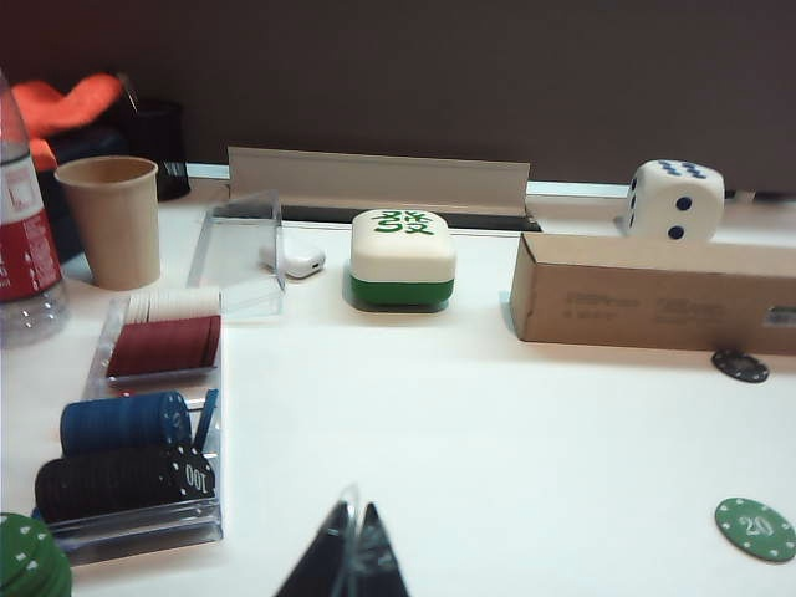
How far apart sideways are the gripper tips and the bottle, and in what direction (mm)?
244 left
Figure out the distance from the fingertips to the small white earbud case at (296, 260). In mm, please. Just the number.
426
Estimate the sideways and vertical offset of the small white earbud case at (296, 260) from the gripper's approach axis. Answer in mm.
95 left, 134 down
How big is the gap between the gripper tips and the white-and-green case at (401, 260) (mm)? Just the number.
354
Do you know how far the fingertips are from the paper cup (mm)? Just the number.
424
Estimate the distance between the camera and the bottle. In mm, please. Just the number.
371
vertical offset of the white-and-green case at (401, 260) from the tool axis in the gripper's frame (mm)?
108 down
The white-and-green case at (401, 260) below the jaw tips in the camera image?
no
